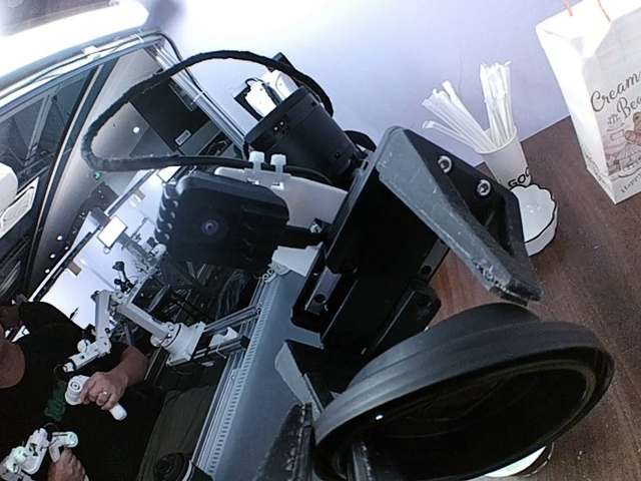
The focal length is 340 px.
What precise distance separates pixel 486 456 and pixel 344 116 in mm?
755

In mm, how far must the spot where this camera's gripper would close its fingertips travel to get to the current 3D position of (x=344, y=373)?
73

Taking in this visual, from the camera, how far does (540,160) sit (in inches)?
22.58

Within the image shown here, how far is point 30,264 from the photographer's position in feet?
9.720

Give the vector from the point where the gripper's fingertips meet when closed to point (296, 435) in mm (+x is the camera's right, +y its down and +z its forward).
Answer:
(-9, -7, -20)

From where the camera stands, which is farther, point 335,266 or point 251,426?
point 251,426

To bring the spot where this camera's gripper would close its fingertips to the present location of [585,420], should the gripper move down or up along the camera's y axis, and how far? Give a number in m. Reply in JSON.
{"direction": "down", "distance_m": 0.140}

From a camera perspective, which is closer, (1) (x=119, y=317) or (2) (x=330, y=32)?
(2) (x=330, y=32)

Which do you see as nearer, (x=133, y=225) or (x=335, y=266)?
(x=335, y=266)

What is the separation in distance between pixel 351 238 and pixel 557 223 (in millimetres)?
469

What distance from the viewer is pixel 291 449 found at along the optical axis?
67 millimetres

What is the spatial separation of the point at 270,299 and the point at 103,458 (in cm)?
70.4

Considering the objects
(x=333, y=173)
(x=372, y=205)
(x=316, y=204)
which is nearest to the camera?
(x=372, y=205)

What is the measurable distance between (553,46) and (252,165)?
0.425 m

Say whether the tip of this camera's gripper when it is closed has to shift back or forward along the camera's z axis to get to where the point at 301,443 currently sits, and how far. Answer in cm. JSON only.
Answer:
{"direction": "back", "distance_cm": 2.4}

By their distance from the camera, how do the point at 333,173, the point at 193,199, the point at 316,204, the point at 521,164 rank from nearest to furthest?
1. the point at 193,199
2. the point at 316,204
3. the point at 333,173
4. the point at 521,164

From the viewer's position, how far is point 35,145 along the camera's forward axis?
2419 mm

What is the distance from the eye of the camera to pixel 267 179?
0.161 meters

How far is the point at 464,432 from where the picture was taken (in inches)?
4.16

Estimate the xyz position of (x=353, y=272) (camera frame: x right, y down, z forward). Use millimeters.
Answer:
(13, 16, 162)

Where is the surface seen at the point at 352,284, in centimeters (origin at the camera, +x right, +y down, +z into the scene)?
(1.3, 2.3, 17.2)

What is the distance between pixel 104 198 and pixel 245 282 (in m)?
2.548

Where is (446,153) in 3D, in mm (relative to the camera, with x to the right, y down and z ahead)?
(48, -34, 127)

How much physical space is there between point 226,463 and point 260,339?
330 mm

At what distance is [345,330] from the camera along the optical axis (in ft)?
0.587

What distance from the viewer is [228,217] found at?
0.134 metres

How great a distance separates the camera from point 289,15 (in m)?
0.611
